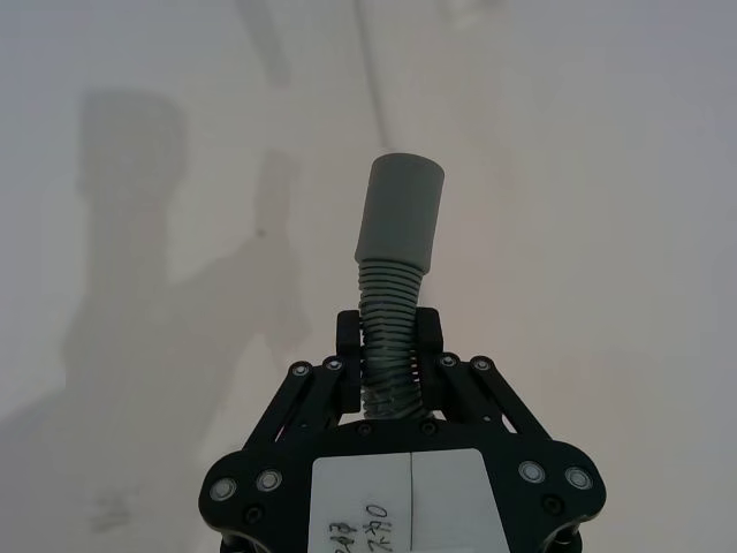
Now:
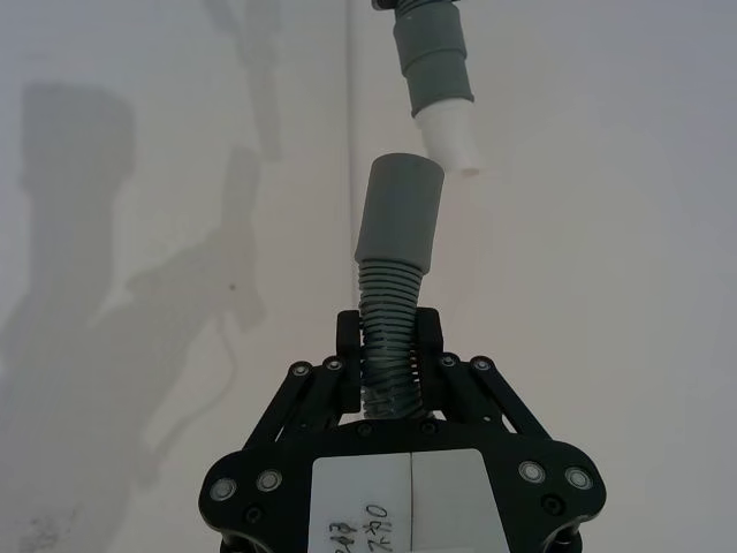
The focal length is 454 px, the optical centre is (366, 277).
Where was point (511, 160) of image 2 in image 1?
[395, 84]
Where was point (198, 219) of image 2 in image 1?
[76, 261]
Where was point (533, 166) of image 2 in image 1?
[422, 82]
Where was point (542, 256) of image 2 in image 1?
[463, 179]
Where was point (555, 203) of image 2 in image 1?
[459, 115]
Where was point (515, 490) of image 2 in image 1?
on the gripper
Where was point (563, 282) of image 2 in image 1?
[495, 201]
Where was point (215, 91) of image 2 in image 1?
[45, 118]
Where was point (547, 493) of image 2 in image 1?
on the gripper
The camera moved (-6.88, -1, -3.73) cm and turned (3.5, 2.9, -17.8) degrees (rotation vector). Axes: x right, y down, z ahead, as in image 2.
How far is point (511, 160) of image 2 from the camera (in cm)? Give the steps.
Same point in image 1: (395, 84)
Lens distortion: small
Without the rotation = (395, 84) rotated by (-3.5, -2.9, 17.8) degrees = (424, 130)
Disparity in x = 424 - 511 = -87 px
Pixels from centre = 424 - 366 = 58 px
Depth = (focal length · move right - pixels from centre · move ahead) / disparity = (454 · (-6.88) - 58 · (-3.73)) / (-87) = (-3123.52 - (-216.34)) / (-87) = -2907.18 / (-87) = 33.4 cm
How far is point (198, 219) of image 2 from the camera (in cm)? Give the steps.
Same point in image 1: (76, 261)
Lens distortion: small
Without the rotation = (76, 261) rotated by (-3.5, -2.9, 17.8) degrees = (60, 194)
Disparity in x = 60 - 198 = -138 px
Pixels from centre = 60 - 366 = -306 px
Depth = (focal length · move right - pixels from centre · move ahead) / disparity = (454 · (-6.88) - (-306) · (-3.73)) / (-138) = (-3123.52 - 1141.38) / (-138) = -4264.9 / (-138) = 30.9 cm
